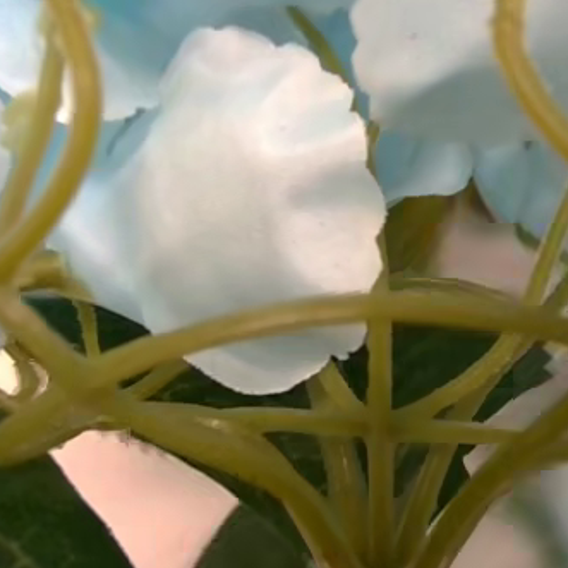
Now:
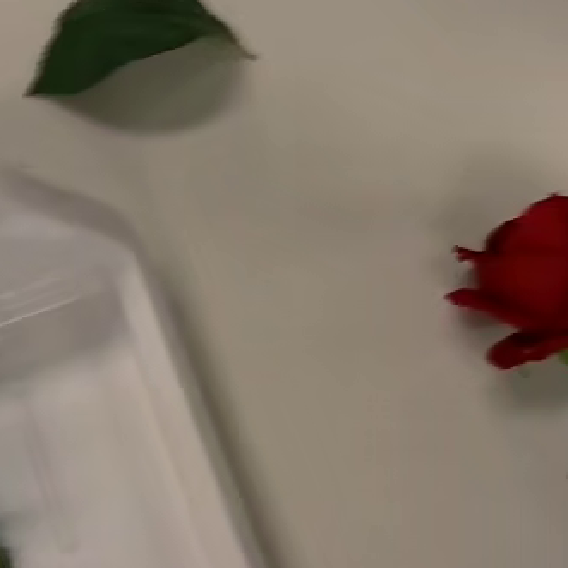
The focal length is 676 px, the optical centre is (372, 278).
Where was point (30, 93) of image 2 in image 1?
out of view
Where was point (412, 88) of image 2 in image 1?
out of view
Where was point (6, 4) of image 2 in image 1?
out of view
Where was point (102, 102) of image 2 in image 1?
out of view
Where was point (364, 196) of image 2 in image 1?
out of view
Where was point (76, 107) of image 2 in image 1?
out of view
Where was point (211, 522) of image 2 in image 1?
out of view
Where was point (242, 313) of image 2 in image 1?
out of view
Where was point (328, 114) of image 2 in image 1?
out of view
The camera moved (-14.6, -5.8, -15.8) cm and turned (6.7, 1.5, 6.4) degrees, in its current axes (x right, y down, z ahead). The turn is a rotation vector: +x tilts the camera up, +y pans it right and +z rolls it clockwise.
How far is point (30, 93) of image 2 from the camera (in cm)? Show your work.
Match in image 1: out of view, so can't triangulate
Estimated depth: about 33.8 cm
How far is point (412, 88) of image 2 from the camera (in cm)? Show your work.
Match in image 1: out of view, so can't triangulate
Estimated depth: about 36.7 cm
